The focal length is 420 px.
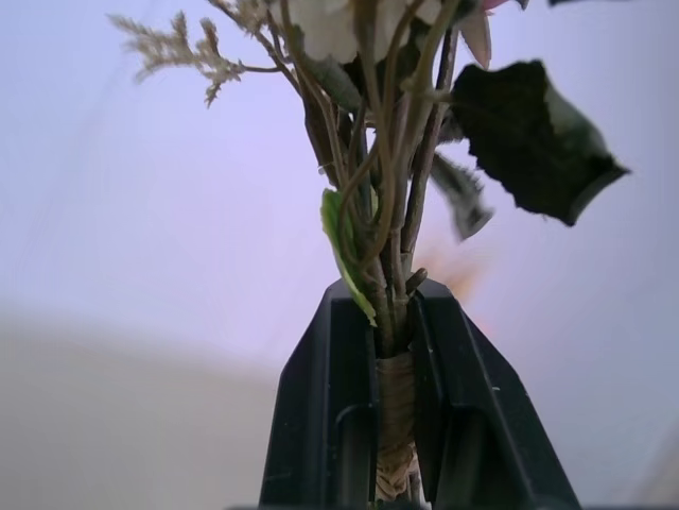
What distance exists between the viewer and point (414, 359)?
3.00 inches

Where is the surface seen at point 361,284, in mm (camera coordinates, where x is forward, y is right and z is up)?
(76, 4, -5)

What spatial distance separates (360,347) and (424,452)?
0.070ft

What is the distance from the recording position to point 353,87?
71mm

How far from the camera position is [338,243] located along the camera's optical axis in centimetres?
7.5

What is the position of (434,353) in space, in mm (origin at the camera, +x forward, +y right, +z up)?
(68, 15, -16)

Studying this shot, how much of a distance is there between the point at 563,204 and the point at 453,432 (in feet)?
0.140

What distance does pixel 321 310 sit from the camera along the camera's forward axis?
7.6 cm

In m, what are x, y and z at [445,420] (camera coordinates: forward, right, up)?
(0.062, 0.016, -0.024)

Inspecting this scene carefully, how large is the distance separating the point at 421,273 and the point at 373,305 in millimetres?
13

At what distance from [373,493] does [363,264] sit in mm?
38

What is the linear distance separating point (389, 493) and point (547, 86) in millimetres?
80

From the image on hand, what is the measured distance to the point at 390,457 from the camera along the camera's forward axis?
0.260 ft

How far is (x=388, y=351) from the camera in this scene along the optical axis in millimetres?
78

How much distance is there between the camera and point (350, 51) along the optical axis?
0.068 m

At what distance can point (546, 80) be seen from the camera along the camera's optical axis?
7.1 cm

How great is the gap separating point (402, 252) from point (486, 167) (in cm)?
2.2

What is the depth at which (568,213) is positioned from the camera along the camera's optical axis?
7.2 centimetres
